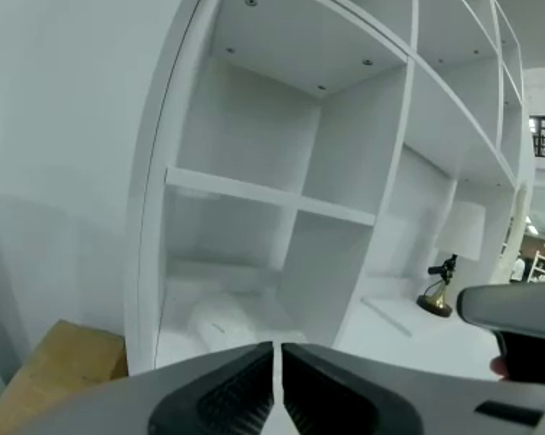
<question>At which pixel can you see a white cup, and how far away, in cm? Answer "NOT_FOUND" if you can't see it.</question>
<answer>NOT_FOUND</answer>
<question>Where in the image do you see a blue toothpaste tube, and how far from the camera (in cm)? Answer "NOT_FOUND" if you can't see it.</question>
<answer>NOT_FOUND</answer>
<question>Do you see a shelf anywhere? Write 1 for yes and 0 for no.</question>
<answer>1</answer>
